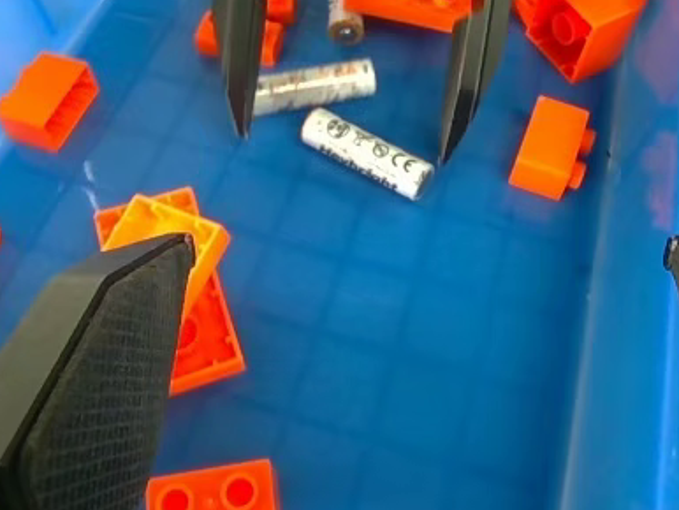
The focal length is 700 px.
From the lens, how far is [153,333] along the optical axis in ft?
0.28

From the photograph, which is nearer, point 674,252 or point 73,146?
point 674,252

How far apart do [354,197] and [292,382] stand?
0.07 meters

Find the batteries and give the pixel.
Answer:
[363, 155]

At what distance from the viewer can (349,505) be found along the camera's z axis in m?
0.19

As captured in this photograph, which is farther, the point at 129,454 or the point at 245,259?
the point at 245,259

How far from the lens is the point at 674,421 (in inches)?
5.46

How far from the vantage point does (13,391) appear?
6.3 cm

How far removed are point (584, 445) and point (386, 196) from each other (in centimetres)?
9.9

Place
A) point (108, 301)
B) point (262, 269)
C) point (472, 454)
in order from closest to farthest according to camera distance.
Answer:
point (108, 301) < point (472, 454) < point (262, 269)

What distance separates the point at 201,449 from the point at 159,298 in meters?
0.12

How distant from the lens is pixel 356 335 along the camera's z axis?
21.1 cm

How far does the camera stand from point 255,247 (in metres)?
0.22

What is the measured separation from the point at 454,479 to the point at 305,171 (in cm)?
11.0

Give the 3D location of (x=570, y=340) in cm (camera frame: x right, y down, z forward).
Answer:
(7.0, 2.6, 20.8)

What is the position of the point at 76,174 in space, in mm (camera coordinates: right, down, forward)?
(-89, -27, 234)

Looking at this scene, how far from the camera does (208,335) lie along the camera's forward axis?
199mm

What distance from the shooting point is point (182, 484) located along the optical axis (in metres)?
0.17
